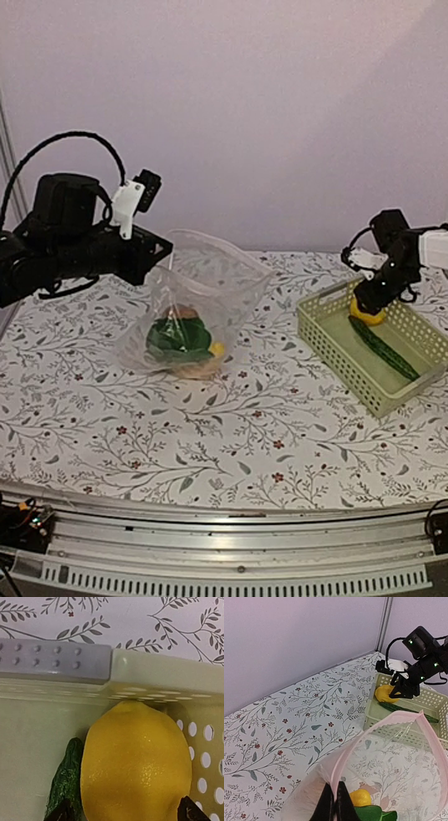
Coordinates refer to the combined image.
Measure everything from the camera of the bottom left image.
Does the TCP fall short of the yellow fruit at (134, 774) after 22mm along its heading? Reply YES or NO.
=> NO
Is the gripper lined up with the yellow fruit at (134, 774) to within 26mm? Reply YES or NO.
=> YES
